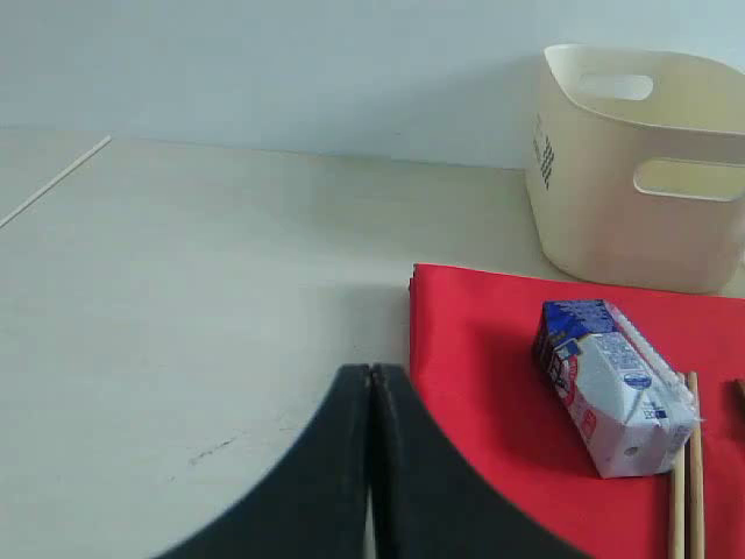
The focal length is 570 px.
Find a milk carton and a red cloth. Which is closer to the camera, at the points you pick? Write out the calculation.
Milk carton: pixel (632, 410), depth ~ 30.2 cm
Red cloth: pixel (477, 379), depth ~ 37.1 cm
Depths: 30.2 < 37.1
Closer to the camera: milk carton
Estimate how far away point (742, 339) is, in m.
0.42
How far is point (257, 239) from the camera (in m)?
0.52
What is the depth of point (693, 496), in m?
0.31
